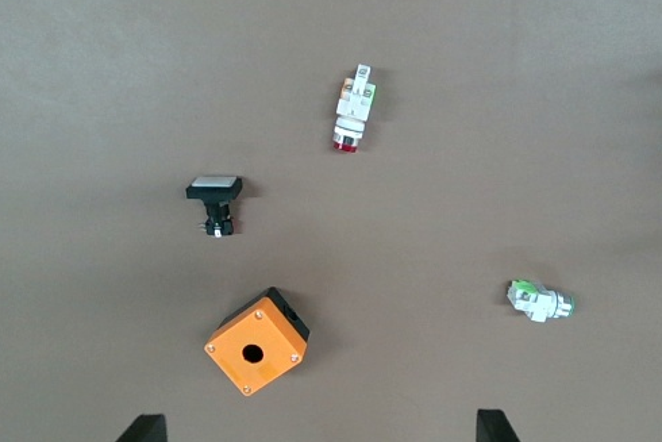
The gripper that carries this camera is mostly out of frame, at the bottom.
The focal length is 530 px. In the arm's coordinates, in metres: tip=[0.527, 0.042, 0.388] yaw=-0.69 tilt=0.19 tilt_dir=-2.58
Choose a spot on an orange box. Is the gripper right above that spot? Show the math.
Orange box: pixel (260, 342)
Where the gripper would land: (370, 183)
Offset right in the picture ≈ -0.112 m
Offset up in the picture ≈ -0.148 m
Picture right, in the arm's axes = (cos(yaw), sin(yaw)) = (cos(-0.69), sin(-0.69)) = (0.771, -0.637)
Picture up, in the arm's axes = (-sin(yaw), cos(yaw)) = (0.637, 0.771)
Move = offset right × picture right + offset up × picture up = -0.112 × (0.771, -0.637) + (-0.148) × (0.637, 0.771) = (-0.181, -0.043) m
Goal = tip + move = (0.527, 0.042) + (-0.181, -0.043) = (0.346, -0.001) m
Distance to move = √((-0.181)² + (-0.043)²) = 0.186 m
Lined up (within 0.02 m)? 0.186 ≥ 0.02, so no
